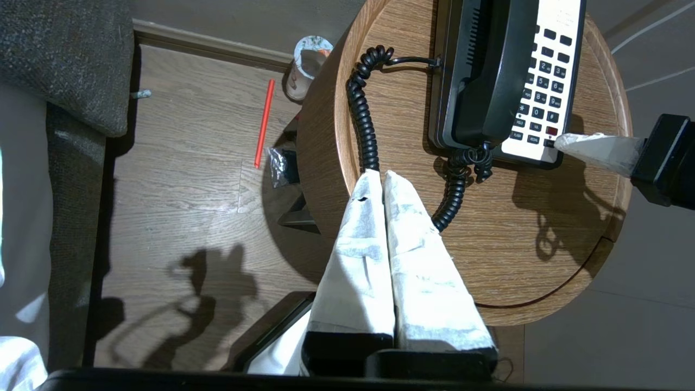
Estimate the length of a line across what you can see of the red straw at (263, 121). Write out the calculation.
Physical size ≈ 24.1 cm
Endpoints: (255, 167), (272, 78)
Apparent size = sqrt((272 - 255)^2 + (167 - 78)^2) = 91 px
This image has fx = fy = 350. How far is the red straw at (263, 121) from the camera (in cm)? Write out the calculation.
Depth = focal length * physical size / apparent size = 350 * 24.1 / 91 = 92.7 cm
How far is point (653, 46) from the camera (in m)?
0.670
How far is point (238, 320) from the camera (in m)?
0.863
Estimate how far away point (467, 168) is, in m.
0.370
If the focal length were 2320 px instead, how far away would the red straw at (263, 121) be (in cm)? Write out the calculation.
Depth = focal length * physical size / apparent size = 2320 * 24.1 / 91 = 614.4 cm
